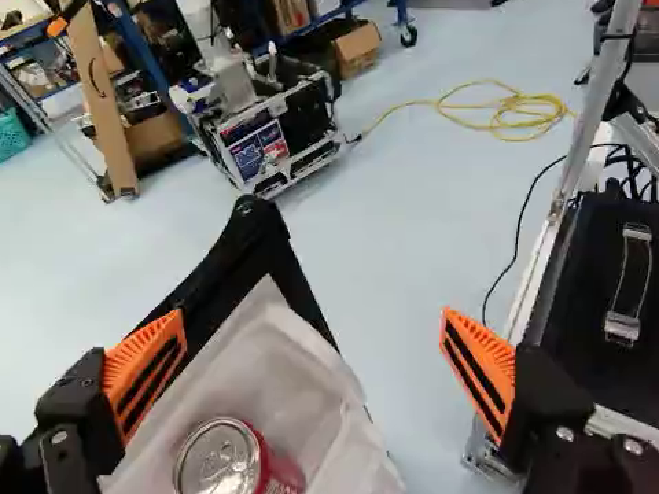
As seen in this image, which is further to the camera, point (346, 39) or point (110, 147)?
point (346, 39)

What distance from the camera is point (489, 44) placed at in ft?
7.145

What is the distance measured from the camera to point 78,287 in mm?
1501

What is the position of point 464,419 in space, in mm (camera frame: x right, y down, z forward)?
(335, 429, 835)

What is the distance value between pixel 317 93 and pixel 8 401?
169.7 centimetres

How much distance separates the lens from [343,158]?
66.66 inches

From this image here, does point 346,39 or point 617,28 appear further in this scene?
point 346,39

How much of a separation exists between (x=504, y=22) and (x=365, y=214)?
206.1 cm

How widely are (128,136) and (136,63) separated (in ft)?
2.091

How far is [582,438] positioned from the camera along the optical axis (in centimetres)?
11.3

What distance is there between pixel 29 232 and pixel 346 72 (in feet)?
7.712

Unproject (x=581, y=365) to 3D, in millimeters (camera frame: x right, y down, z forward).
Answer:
(276, 130, 373)

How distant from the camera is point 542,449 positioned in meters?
0.104

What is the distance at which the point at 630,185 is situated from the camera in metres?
0.532

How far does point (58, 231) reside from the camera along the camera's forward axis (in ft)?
6.225

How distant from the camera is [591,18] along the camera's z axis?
2113 mm

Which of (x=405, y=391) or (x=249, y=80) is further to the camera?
(x=249, y=80)
